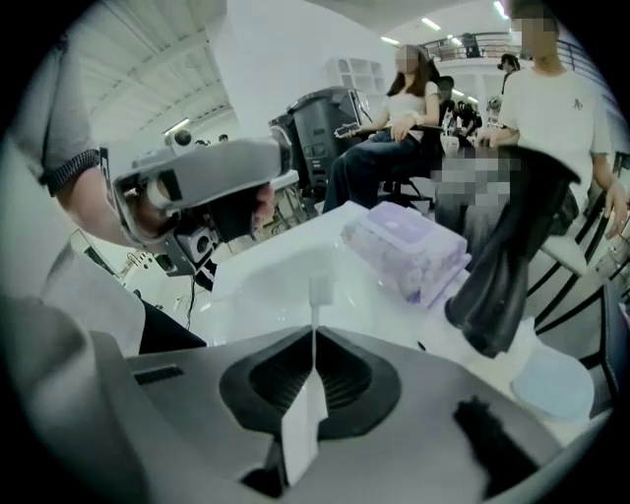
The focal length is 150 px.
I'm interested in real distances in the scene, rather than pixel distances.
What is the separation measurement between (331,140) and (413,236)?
1227 millimetres

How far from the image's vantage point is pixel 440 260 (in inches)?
5.40

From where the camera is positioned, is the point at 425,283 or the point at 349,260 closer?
the point at 425,283

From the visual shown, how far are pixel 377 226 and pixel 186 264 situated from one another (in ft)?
0.728

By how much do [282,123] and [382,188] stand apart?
1.372 m

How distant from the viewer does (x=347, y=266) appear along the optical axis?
277 millimetres

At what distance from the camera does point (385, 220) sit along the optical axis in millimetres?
188

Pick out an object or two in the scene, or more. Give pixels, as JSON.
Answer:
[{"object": "white toothbrush", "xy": [319, 290]}]

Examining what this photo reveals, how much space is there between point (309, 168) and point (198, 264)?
1.553m

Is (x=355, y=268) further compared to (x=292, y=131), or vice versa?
(x=292, y=131)

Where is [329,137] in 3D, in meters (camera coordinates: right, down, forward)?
(0.091, -0.925, 0.992)

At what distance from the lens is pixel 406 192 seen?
98.3 cm

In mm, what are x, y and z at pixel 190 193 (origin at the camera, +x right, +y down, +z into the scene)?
(-79, -38, 71)

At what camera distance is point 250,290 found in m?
0.287

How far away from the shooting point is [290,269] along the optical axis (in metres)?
0.305

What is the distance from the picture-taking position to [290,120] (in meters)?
1.261

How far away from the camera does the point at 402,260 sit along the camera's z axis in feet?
0.498

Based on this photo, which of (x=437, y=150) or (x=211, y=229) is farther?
(x=437, y=150)
